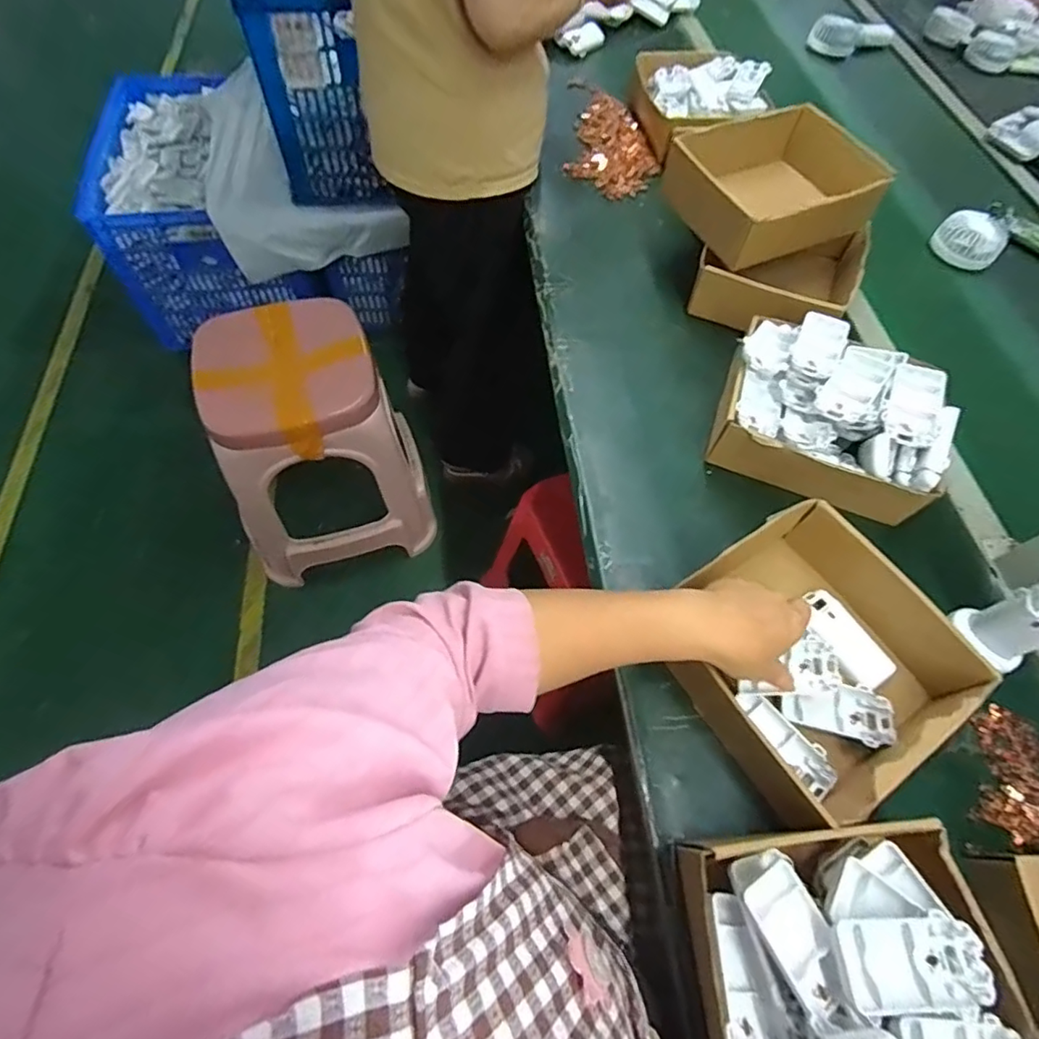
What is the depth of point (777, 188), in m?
0.662
